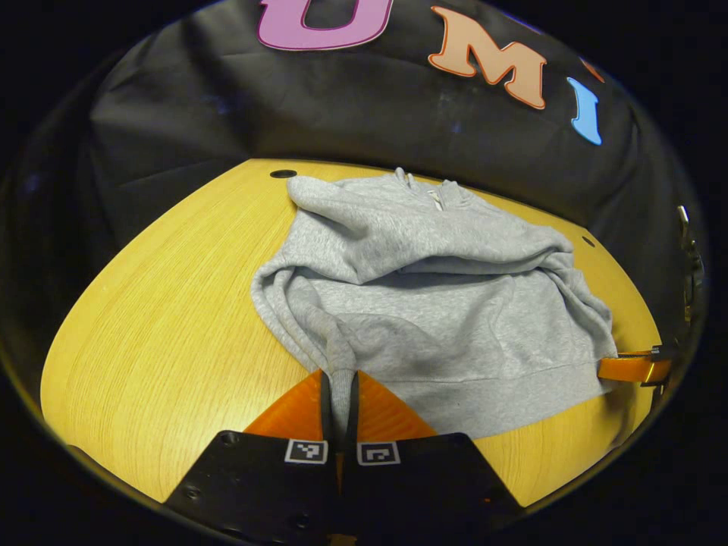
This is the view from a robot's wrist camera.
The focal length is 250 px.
Weighing the yellow wooden table at (164, 340) against the grey hoodie at (436, 304) for camera distance, the nearer is the yellow wooden table.
The distance from the camera to point (478, 135) is 44 cm.
Looking at point (280, 429) and point (265, 337), the one further back is point (265, 337).
The Euclidean distance from the grey hoodie at (436, 304) to the yellow wooden table at (164, 340) measures 23 cm.
As far as I can tell, point (206, 174) is 47 cm from the camera.
Measured from the camera, the farther of point (220, 335) and point (538, 337) is point (538, 337).
Measured in 3D, the distance from point (274, 286) to point (265, 337) is 5 cm.
